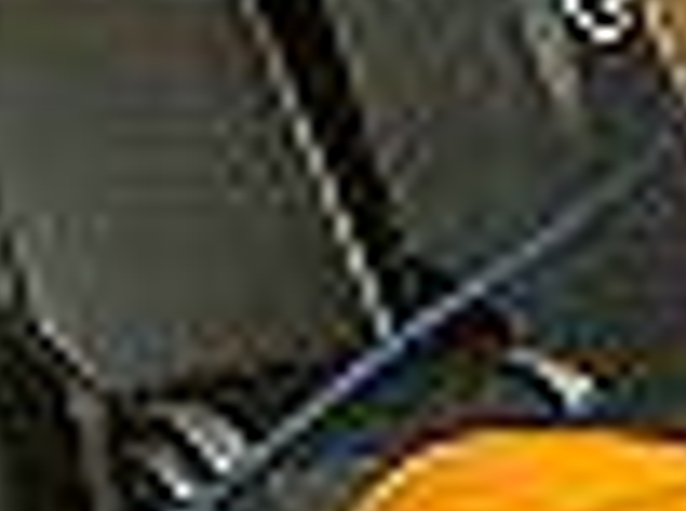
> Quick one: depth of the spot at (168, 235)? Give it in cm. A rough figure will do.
About 54cm.
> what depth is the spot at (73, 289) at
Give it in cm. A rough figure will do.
Looks like 50cm.
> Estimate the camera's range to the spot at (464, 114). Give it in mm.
The camera is 624mm from the spot at (464, 114).
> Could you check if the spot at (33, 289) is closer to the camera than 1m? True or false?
true
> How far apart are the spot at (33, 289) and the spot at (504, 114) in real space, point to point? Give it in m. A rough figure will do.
Looks like 0.27m.
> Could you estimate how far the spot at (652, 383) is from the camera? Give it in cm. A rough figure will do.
Close to 62cm.
